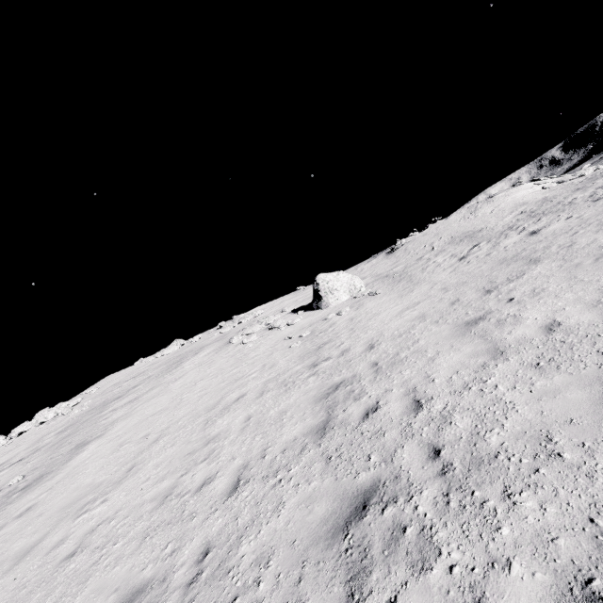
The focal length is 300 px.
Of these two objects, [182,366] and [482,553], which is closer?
[482,553]

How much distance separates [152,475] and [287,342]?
8155 millimetres

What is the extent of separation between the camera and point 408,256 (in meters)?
25.4

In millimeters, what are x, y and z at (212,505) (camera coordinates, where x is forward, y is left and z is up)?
(6133, 1811, -4149)

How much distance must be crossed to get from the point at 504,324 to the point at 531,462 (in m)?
4.38

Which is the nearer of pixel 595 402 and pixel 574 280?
pixel 595 402

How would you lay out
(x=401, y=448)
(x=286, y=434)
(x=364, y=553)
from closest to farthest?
(x=364, y=553), (x=401, y=448), (x=286, y=434)

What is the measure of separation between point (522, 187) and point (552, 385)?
106ft

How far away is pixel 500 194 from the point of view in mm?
29562

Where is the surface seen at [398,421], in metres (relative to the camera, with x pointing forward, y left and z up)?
(5.80, -1.86, -2.31)

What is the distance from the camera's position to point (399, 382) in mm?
7168

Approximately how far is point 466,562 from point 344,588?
138 cm

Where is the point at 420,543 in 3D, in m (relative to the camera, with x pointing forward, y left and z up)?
(3.47, -1.37, -2.79)

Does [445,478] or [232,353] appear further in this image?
[232,353]

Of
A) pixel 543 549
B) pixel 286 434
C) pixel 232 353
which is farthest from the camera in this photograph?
pixel 232 353

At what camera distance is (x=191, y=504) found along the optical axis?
21.3 feet

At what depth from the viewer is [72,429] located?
17094 millimetres

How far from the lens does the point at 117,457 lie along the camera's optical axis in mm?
10891

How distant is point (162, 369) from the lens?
21766mm

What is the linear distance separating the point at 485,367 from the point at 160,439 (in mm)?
10481

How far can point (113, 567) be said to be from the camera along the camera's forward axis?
18.9ft

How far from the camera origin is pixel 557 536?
2.88 m

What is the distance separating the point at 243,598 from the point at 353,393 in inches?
183
